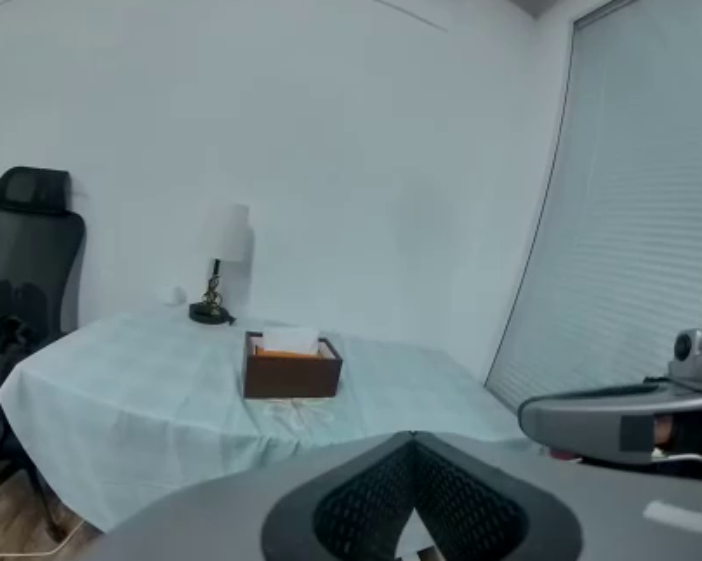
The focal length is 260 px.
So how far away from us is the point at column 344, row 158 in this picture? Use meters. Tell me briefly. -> Maybe 0.935 m.
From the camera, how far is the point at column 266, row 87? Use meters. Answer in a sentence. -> Its depth is about 0.866 m.
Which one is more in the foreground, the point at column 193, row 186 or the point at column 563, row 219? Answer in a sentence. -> It's the point at column 563, row 219.
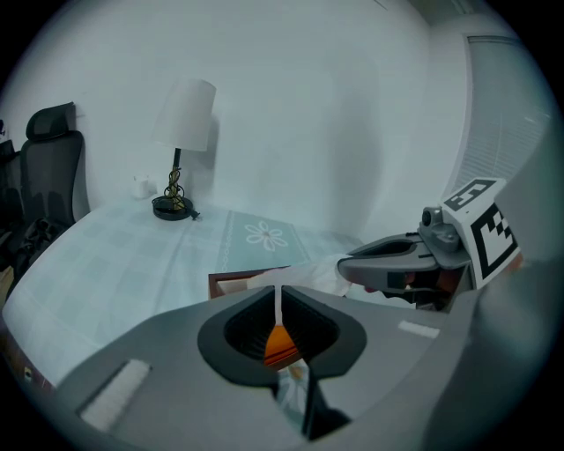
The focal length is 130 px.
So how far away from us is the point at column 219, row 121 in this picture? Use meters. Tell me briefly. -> Maybe 0.345 m.
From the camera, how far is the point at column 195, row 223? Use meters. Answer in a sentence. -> Its depth is about 0.355 m.
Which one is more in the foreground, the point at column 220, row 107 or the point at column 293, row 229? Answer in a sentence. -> It's the point at column 220, row 107.
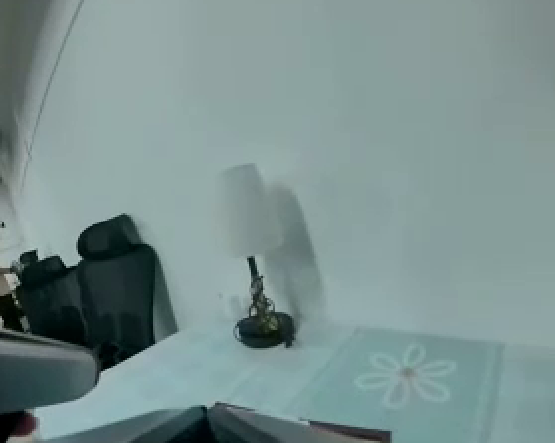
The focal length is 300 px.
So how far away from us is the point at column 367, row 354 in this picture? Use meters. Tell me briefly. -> Maybe 0.509 m.
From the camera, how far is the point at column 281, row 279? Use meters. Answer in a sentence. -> Its depth is about 0.729 m.
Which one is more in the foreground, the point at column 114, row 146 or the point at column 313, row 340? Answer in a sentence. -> It's the point at column 313, row 340.
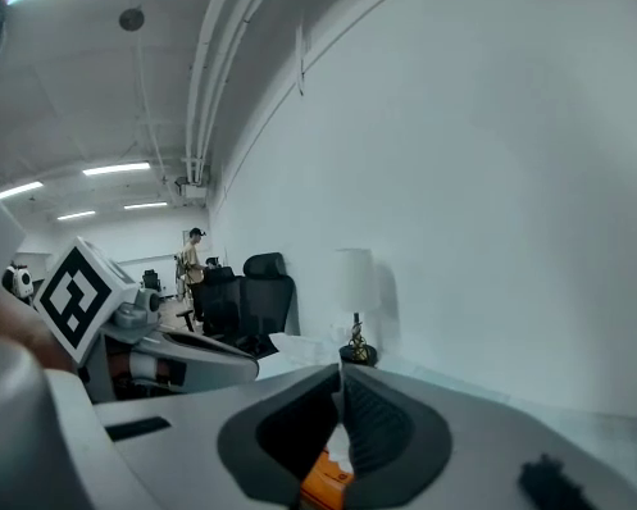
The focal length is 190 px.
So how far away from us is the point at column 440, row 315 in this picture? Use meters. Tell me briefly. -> Maybe 0.449 m.
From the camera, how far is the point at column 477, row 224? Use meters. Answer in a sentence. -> Its depth is about 0.359 m.
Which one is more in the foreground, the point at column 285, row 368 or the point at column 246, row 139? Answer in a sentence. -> It's the point at column 285, row 368.
